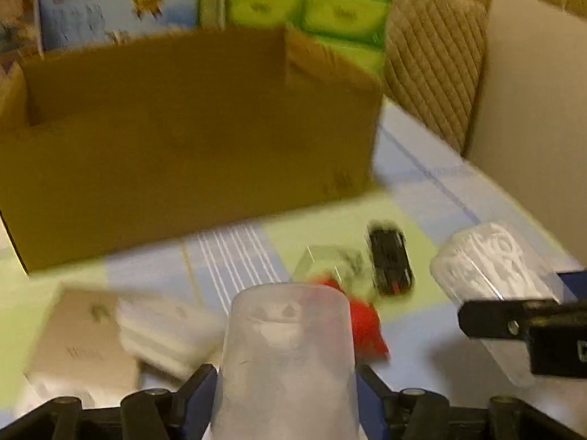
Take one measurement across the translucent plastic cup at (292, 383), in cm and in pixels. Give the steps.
Physical size ~ 4.6 cm
Edges: (217, 383), (355, 383)
Size in pixels = 355 - 217 = 138 px
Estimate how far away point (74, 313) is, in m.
0.282
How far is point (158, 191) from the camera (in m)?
0.312
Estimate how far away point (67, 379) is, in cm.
24.3
